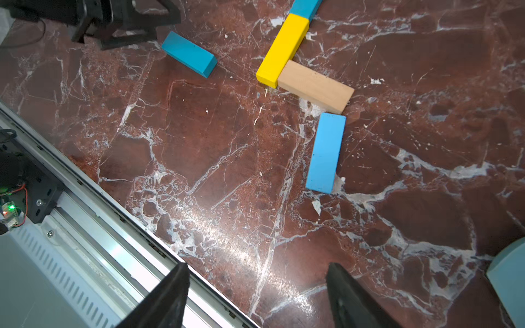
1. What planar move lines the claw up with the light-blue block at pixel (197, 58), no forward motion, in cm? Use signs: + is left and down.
(8.9, -9.7)
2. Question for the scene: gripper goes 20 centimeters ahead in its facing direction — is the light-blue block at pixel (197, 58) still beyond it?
yes
